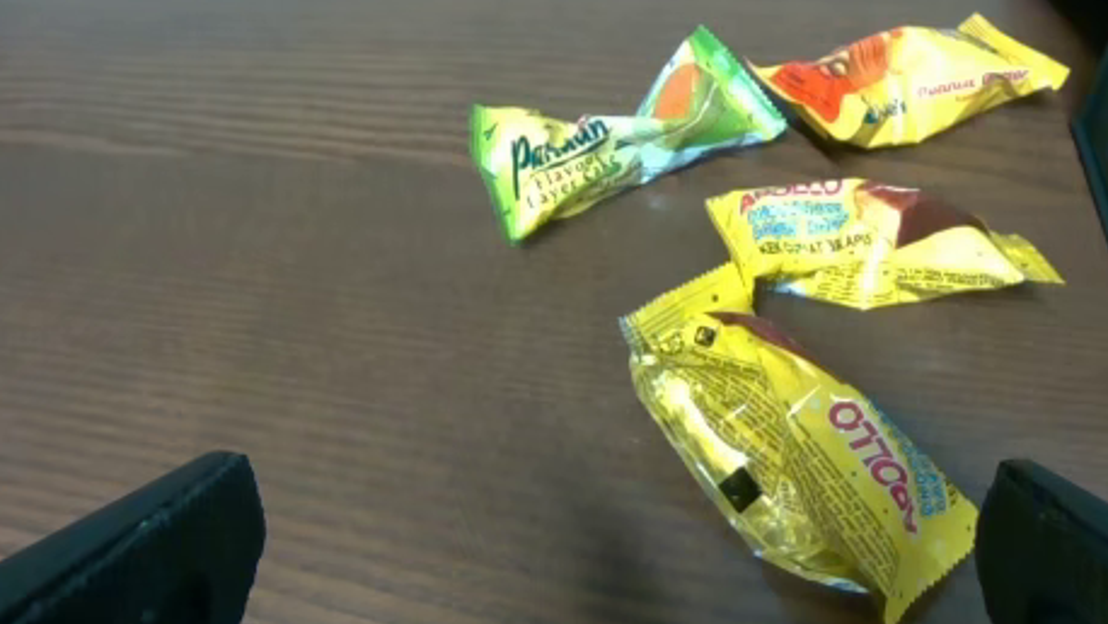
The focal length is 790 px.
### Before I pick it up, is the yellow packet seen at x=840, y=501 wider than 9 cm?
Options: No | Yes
No

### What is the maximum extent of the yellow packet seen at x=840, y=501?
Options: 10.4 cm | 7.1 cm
10.4 cm

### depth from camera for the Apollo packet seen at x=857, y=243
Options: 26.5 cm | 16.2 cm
26.5 cm

